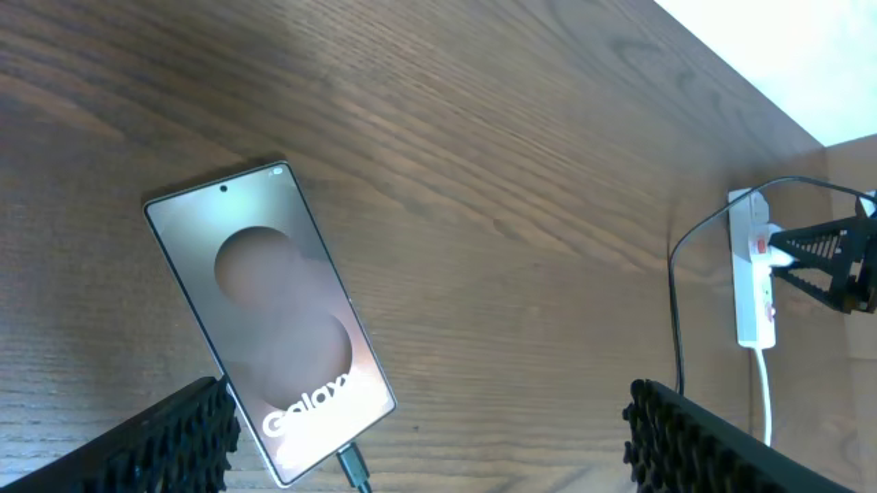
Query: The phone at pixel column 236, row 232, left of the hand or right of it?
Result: Left
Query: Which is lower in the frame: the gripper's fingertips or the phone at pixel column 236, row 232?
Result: The gripper's fingertips
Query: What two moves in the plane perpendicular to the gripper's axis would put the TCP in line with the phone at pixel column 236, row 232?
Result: 4.3 in to the left / 1.0 in down
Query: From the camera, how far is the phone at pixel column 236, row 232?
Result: 9.3 in
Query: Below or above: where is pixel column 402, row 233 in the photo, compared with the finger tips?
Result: Above
